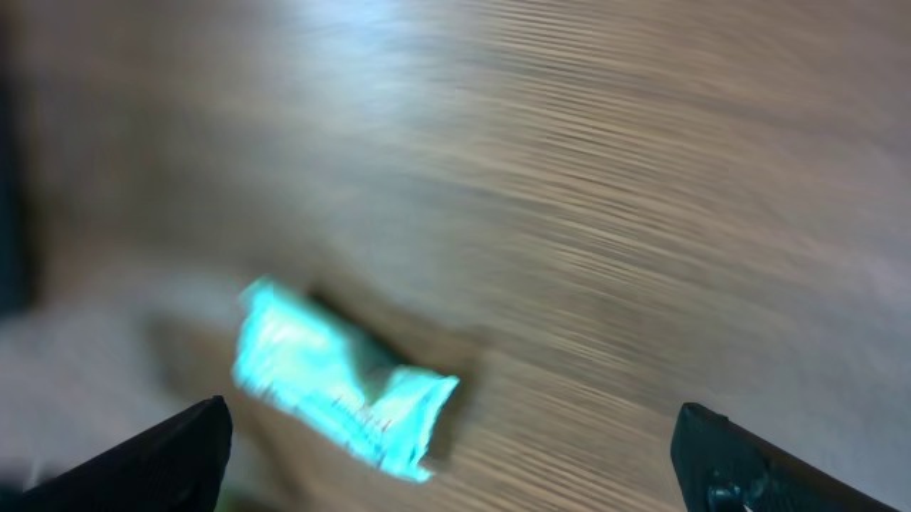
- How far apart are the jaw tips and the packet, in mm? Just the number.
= 164
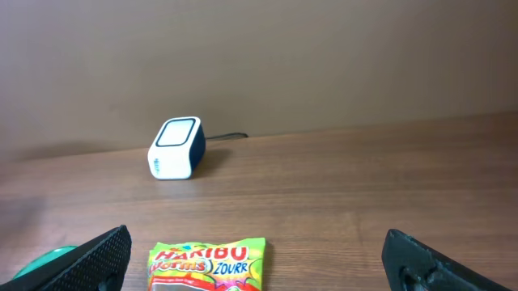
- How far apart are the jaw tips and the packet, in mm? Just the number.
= 217
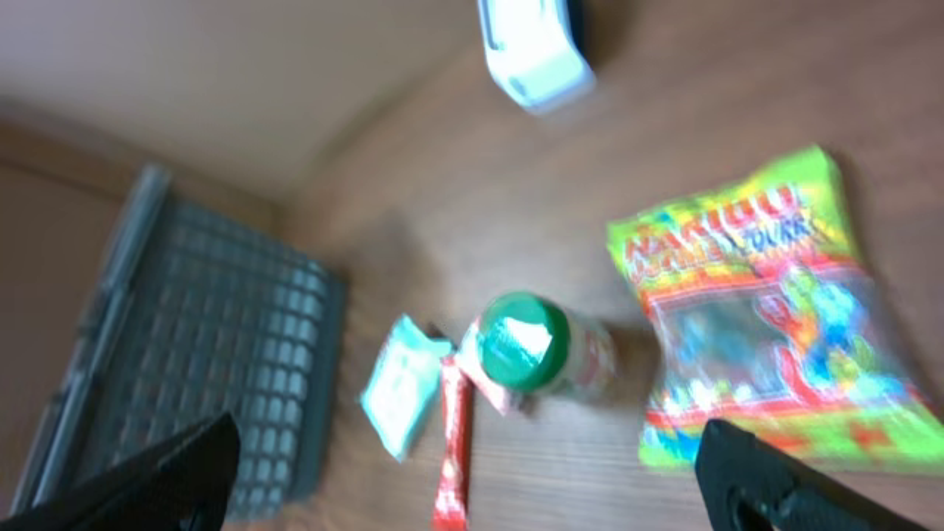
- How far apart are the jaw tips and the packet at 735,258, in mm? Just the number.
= 250
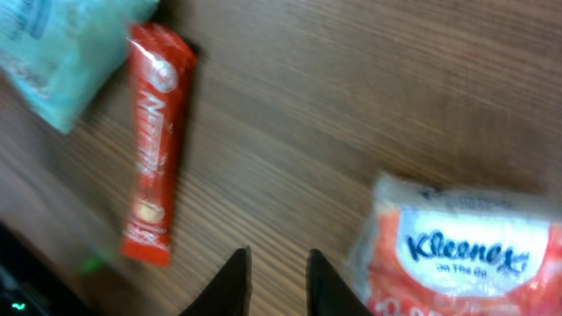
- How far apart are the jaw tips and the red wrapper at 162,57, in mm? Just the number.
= 105
